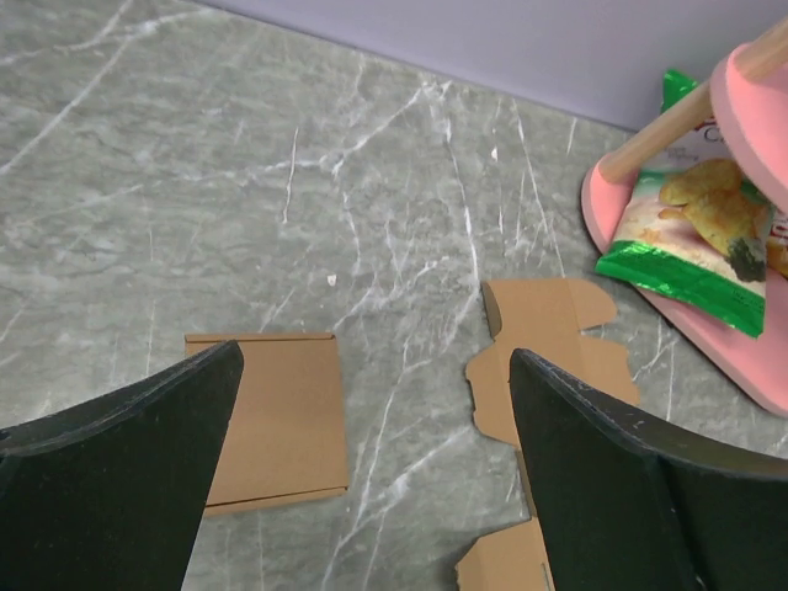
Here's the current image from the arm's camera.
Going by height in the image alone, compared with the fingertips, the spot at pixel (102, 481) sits lower.
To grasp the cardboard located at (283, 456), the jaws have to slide left.
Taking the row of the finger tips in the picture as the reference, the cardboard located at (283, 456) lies below it.
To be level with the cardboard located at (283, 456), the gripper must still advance 0.04 metres.
